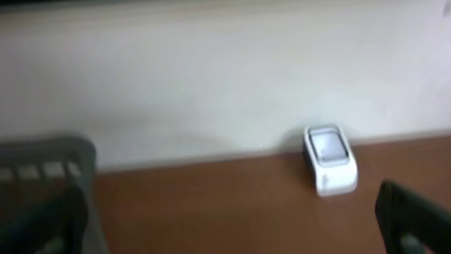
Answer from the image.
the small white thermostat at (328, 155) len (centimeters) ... 15
